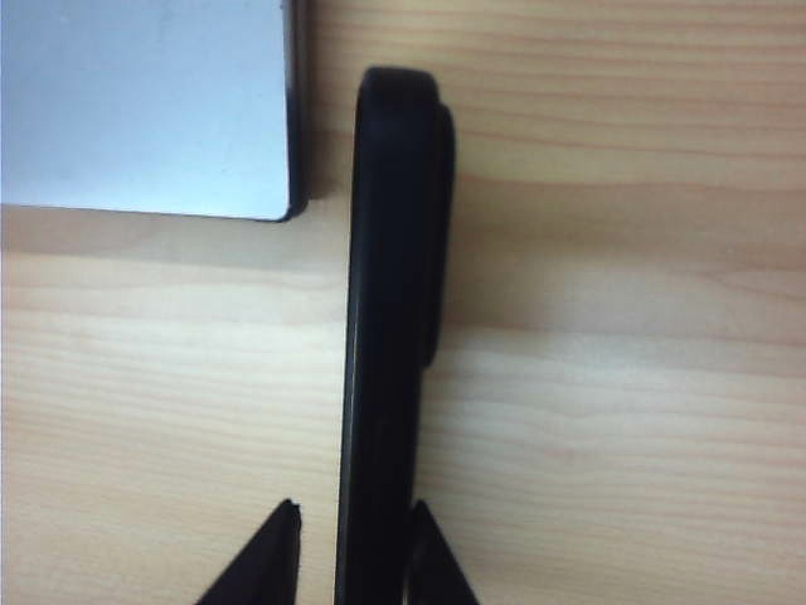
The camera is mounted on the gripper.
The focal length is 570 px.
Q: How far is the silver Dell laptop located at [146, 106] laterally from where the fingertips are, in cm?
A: For the silver Dell laptop located at [146, 106]: 5.4 cm left.
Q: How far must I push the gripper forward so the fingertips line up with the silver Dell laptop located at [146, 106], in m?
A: Approximately 0.075 m.
